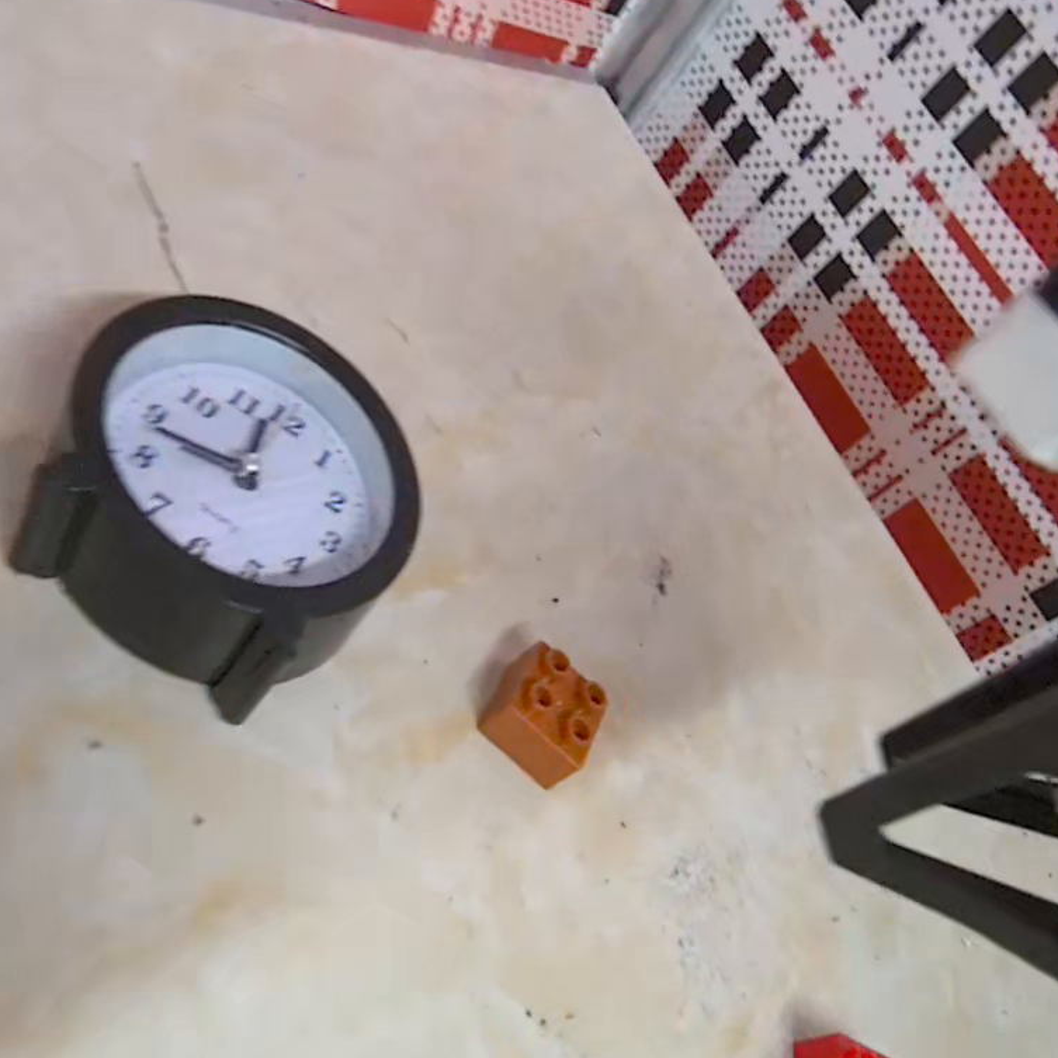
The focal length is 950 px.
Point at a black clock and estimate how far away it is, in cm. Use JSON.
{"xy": [225, 499], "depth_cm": 27.2}
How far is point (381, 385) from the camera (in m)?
0.37
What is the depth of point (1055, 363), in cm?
18.5
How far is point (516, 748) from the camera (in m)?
0.31
